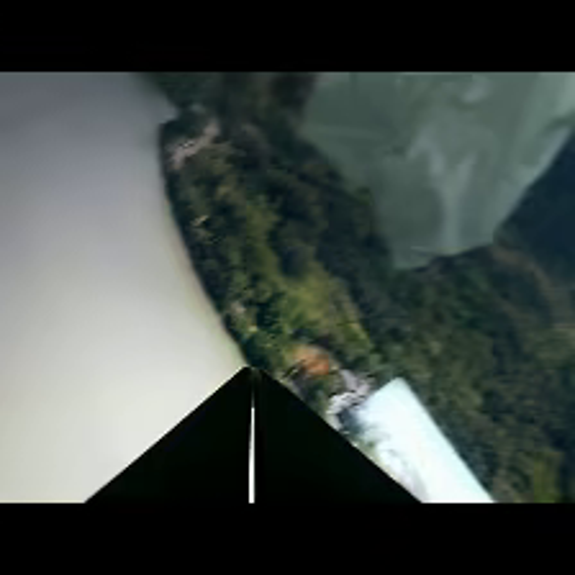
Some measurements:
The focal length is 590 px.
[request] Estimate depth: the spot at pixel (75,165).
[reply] Approximately 22.1 inches.
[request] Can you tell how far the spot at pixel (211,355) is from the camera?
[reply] Approximately 20.1 inches.
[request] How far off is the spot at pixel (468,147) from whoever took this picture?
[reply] Approximately 20.2 inches.
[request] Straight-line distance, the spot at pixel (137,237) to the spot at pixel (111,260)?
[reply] Approximately 1.3 inches.
